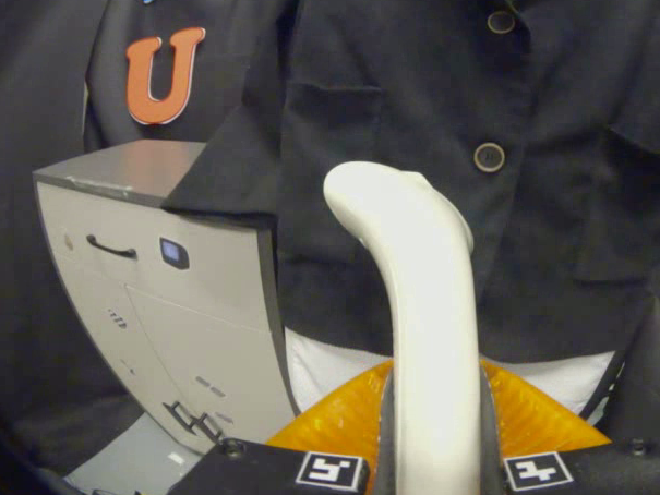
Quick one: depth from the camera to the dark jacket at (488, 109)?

21 centimeters

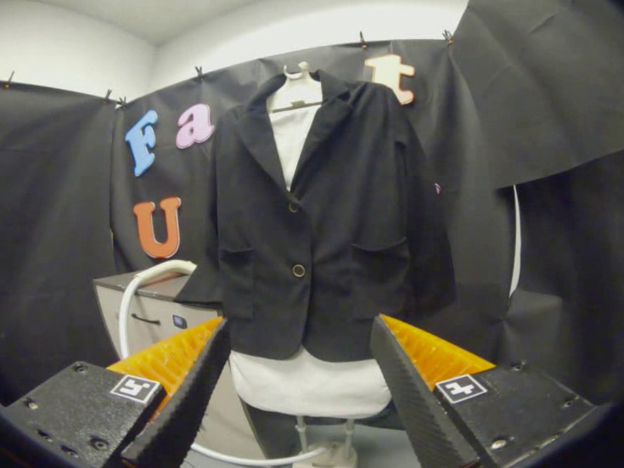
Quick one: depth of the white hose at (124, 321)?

53 centimeters

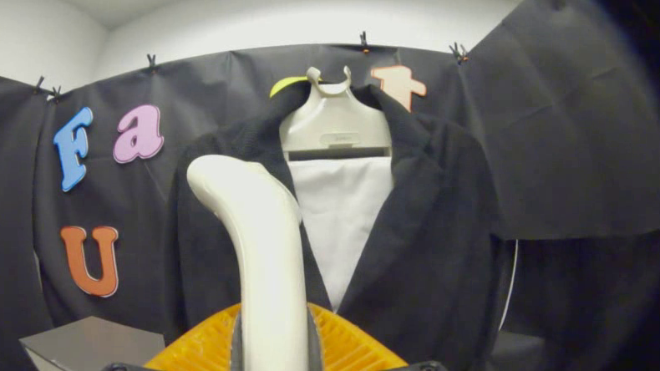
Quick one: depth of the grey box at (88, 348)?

28 centimeters

